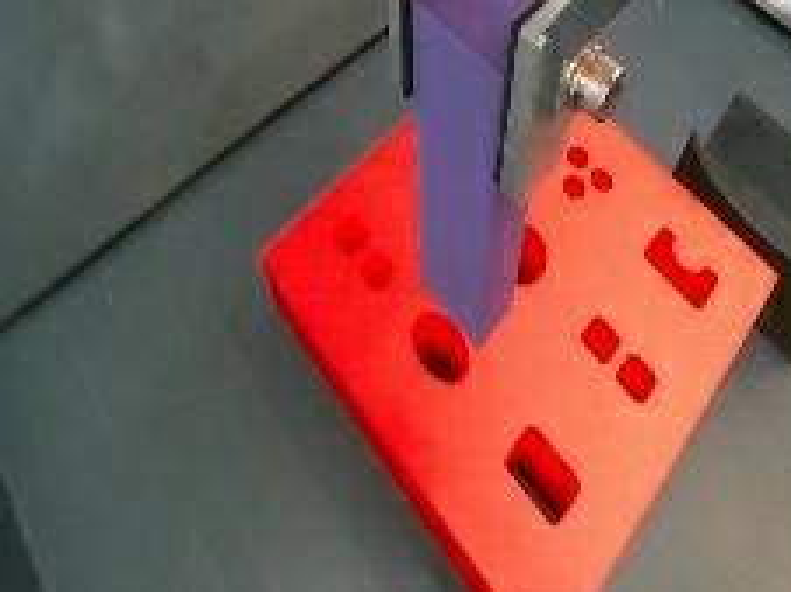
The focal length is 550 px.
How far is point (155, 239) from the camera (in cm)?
38.9
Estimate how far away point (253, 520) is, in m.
0.31
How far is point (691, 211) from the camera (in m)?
0.35
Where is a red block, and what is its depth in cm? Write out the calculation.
Pixel: (533, 457)
Endpoints: (396, 473), (680, 188)
Size in the image = sqrt((680 - 396)^2 + (473 - 188)^2) = 402 px
Physical size: about 22.7 cm
Depth = focal length * physical size / size in the image = 550 * 22.7 / 402 = 31.1 cm
